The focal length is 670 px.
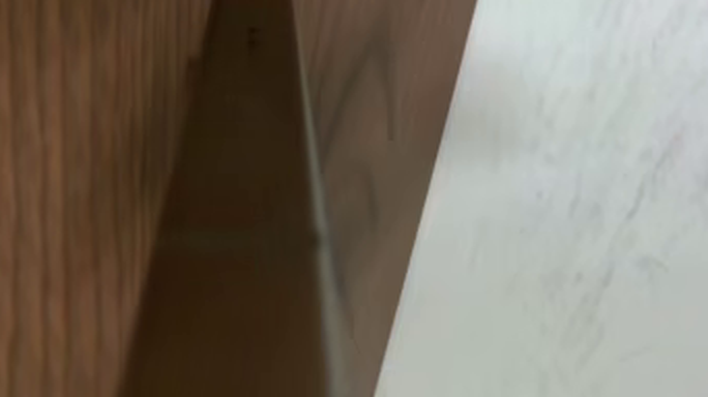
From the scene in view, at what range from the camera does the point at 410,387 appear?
0.70 m

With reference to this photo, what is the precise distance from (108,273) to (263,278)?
27.1cm

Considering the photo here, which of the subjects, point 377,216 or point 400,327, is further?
point 400,327

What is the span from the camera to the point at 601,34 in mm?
409

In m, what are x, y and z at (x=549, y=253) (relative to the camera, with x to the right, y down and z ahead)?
(0.137, 0.038, 0.507)

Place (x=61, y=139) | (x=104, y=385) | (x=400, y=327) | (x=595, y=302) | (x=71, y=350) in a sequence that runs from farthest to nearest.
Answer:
(x=400, y=327) → (x=595, y=302) → (x=104, y=385) → (x=71, y=350) → (x=61, y=139)

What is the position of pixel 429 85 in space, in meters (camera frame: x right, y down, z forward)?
(0.049, -0.077, 0.462)

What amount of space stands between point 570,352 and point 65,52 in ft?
1.42

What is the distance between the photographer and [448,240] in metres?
0.57

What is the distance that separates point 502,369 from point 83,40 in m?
0.46

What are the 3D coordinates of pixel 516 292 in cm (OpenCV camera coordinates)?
(12.2, 7.1, 54.5)

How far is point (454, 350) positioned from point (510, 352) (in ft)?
0.20

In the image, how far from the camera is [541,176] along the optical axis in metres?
0.48

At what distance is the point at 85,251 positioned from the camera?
0.30m

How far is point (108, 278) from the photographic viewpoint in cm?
32.3

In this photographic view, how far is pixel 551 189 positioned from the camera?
1.577 feet

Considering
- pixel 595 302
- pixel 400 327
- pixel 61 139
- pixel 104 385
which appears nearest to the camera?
pixel 61 139

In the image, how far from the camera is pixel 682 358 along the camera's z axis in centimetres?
47.4

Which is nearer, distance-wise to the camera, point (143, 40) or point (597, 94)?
point (143, 40)

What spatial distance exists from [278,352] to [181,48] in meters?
0.23

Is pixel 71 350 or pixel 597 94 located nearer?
pixel 71 350

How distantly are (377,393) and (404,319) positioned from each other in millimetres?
132

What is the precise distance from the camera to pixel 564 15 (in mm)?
419
